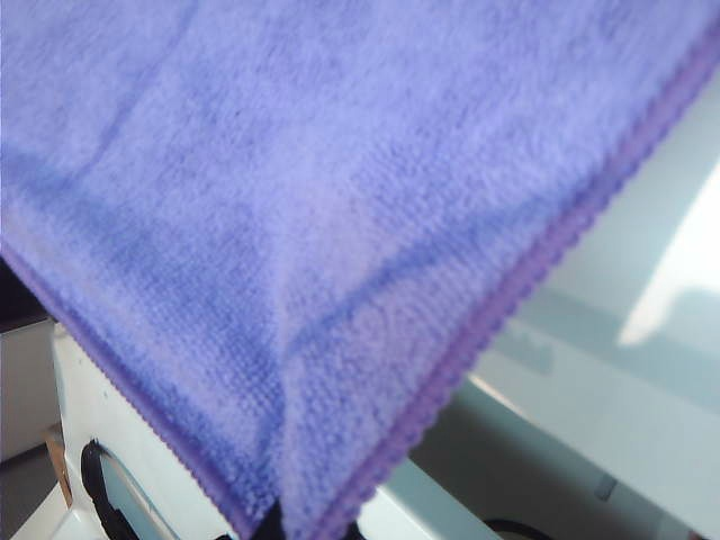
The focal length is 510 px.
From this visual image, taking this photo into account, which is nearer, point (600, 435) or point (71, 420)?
point (600, 435)

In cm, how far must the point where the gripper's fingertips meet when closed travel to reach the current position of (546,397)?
6.6

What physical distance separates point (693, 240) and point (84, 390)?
469mm

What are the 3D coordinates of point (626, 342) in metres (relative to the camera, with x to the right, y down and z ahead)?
(0.058, 0.017, 0.115)

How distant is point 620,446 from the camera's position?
0.400ft

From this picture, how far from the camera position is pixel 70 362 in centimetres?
45.1

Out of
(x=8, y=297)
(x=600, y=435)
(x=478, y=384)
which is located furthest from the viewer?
(x=8, y=297)

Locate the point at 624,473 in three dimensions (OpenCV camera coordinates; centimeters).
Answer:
(6.2, 4.9, 12.3)

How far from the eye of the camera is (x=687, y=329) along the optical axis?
10.6 cm

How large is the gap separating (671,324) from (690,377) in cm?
1.2

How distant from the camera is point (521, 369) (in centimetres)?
13.5

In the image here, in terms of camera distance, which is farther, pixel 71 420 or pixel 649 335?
pixel 71 420

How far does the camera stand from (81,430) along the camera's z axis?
48.2 cm

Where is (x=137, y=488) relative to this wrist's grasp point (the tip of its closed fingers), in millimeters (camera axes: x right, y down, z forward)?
(-168, 134, 303)

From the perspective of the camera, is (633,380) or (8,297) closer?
(633,380)

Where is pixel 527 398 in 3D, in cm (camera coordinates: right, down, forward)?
(4.3, 3.5, 13.6)

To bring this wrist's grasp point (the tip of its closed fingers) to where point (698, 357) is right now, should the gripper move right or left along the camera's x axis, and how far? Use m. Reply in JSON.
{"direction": "right", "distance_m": 0.077}

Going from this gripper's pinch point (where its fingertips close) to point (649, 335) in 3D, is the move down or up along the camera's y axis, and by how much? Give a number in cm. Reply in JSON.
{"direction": "up", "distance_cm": 2.3}

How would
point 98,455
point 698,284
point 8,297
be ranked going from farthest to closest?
point 98,455 → point 8,297 → point 698,284

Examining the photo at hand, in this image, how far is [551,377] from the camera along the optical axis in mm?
130

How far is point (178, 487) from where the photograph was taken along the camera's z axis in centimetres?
34.3

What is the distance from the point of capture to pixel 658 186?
0.333 ft

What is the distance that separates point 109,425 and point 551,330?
1.321 feet

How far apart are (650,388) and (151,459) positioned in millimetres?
350

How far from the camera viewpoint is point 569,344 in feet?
0.408

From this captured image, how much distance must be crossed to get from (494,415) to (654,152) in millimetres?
92
